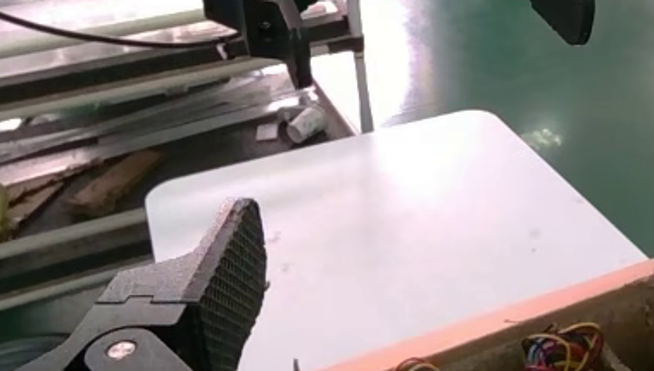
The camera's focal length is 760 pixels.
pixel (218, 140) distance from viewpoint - 190 cm
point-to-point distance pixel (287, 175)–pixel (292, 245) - 19 cm
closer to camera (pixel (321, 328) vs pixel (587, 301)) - Pixel (587, 301)
